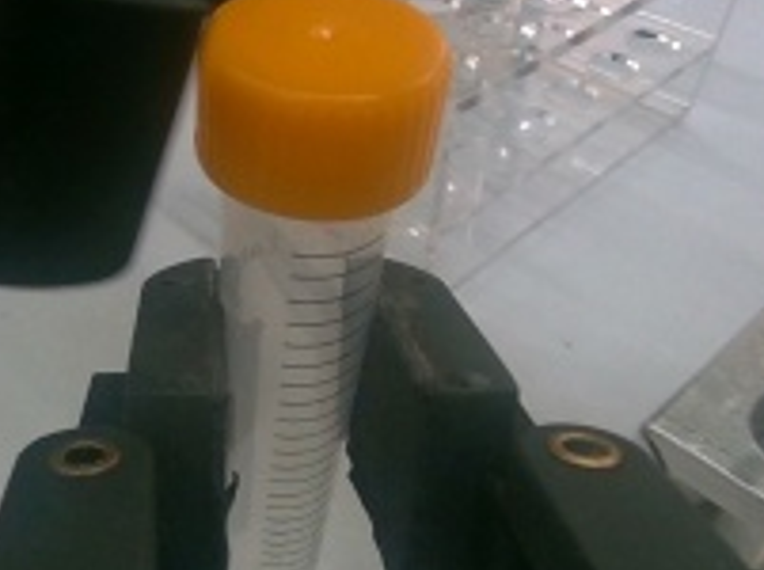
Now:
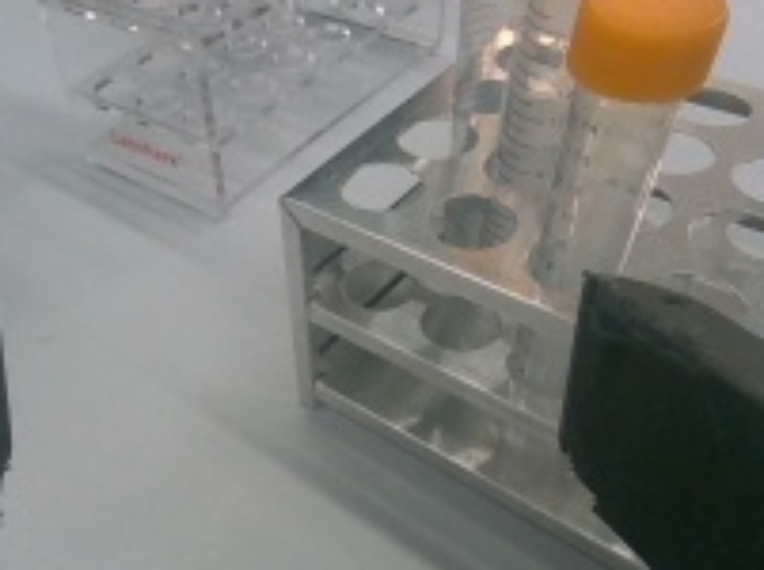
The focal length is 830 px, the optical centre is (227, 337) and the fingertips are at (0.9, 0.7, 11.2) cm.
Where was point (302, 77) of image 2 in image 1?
[542, 155]
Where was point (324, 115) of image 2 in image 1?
[556, 195]
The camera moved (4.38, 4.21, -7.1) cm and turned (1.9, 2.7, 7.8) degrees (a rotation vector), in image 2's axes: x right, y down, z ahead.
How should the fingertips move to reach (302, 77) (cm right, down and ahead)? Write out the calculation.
Same point in image 1: (542, 155)
Lens distortion: small
With the camera's turn undone = (542, 155) rotated by (-1.9, -2.7, -7.8) degrees = (471, 149)
Disparity in x = 471 - 302 = 169 px
Pixels from centre = 471 - 227 = 244 px
Depth = (focal length * move right - pixels from centre * move ahead) / disparity = (830 * 4.38 - 244 * (-7.1)) / 169 = (3635.4 - (-1732.4)) / 169 = 5367.8 / 169 = 31.8 cm
Right of the camera = (x - centre x) * depth / focal length = (302 - 227) * 31.8 / 830 = 2.9 cm
Down from the camera = (y - centre y) * depth / focal length = (77 - 337) * 31.8 / 830 = -10.0 cm
From the fingertips = (right, down, depth) - fingertips = (2.9, -10.0, 31.8) - (0.9, 0.7, 11.2) = (2.0, -10.7, 20.6) cm
Is that point where the fingertips would close? no
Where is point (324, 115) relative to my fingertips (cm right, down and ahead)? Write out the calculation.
Same point in image 1: (556, 195)
Lens distortion: small
With the camera's turn undone = (556, 195) rotated by (-1.9, -2.7, -7.8) degrees = (490, 186)
Disparity in x = 490 - 324 = 166 px
Pixels from centre = 490 - 227 = 263 px
Depth = (focal length * move right - pixels from centre * move ahead) / disparity = (830 * 4.38 - 263 * (-7.1)) / 166 = (3635.4 - (-1867.3)) / 166 = 5502.7 / 166 = 33.1 cm
Right of the camera = (x - centre x) * depth / focal length = (324 - 227) * 33.1 / 830 = 3.9 cm
Down from the camera = (y - centre y) * depth / focal length = (115 - 337) * 33.1 / 830 = -8.9 cm
From the fingertips = (right, down, depth) - fingertips = (3.9, -8.9, 33.1) - (0.9, 0.7, 11.2) = (3.0, -9.6, 21.9) cm
Is that point where the fingertips would close? no
